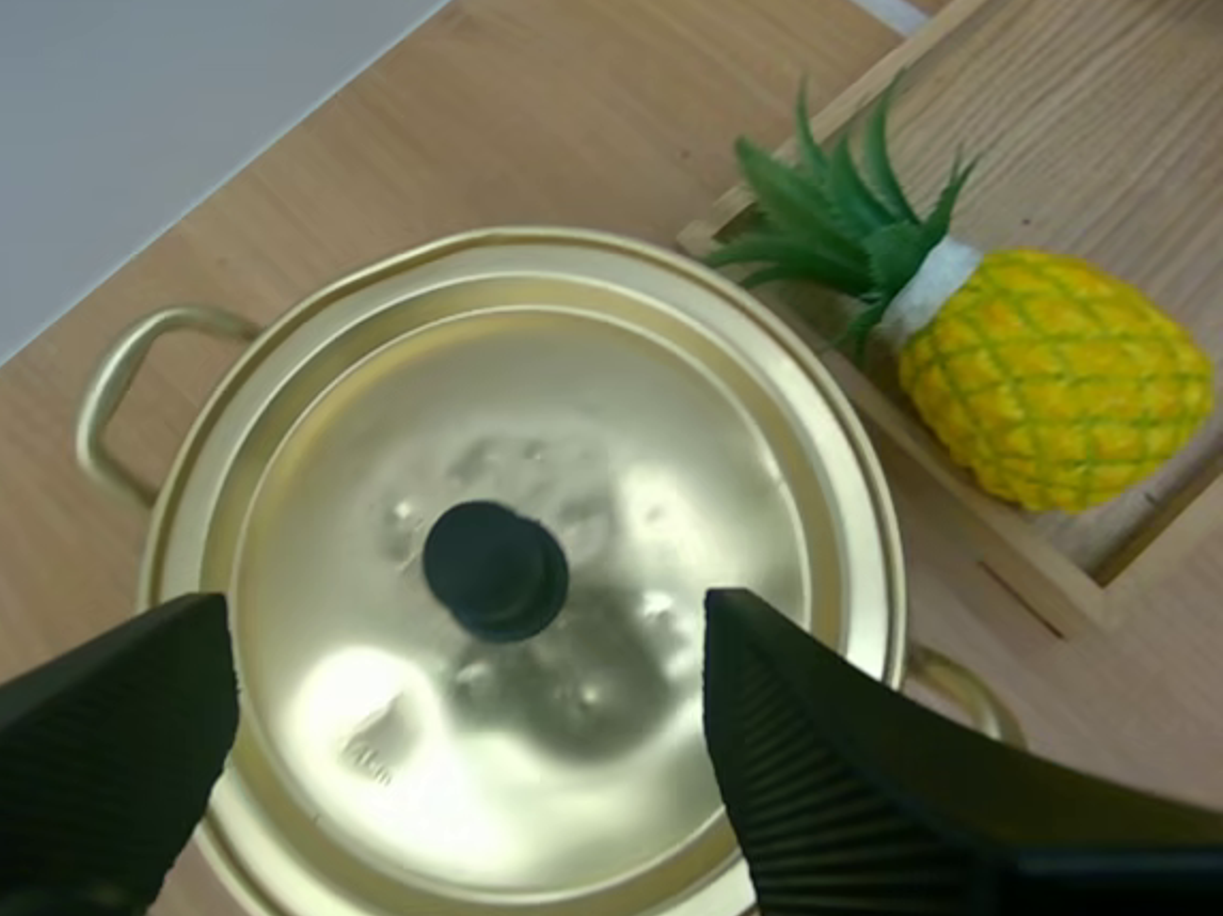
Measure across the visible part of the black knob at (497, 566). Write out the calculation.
True span ≈ 2.3 cm
Edges: (452, 612), (538, 526)
Span in the image = √((538 − 452)² + (612 − 526)²) = 122 px
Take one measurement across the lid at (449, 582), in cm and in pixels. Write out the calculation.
True span ≈ 16.9 cm
Edges: (146, 585), (899, 579)
Span in the image = √((899 − 146)² + (585 − 579)²) = 753 px
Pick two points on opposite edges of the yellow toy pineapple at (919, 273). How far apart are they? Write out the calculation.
True span ≈ 11.5 cm
Edges: (787, 164), (1156, 468)
Span in the image = √((1156 − 787)² + (468 − 164)²) = 478 px
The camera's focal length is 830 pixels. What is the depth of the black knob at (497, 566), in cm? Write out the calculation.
Distance from the camera = focal length × true span / span in the image = 830 × 2.3 / 122 = 15.6 cm
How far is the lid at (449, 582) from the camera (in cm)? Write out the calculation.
Distance from the camera = focal length × true span / span in the image = 830 × 16.9 / 753 = 18.6 cm
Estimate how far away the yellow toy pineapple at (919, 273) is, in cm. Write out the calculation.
Distance from the camera = focal length × true span / span in the image = 830 × 11.5 / 478 = 20.0 cm
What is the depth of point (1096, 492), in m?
0.197
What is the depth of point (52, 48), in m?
0.347
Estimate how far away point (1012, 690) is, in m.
0.232
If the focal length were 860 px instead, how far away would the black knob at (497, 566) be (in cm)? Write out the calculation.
Distance from the camera = focal length × true span / span in the image = 860 × 2.3 / 122 = 16.2 cm
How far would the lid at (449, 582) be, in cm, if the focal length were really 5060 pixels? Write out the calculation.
Distance from the camera = focal length × true span / span in the image = 5060 × 16.9 / 753 = 113.6 cm
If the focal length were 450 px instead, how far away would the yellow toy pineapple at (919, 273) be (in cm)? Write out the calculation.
Distance from the camera = focal length × true span / span in the image = 450 × 11.5 / 478 = 10.8 cm
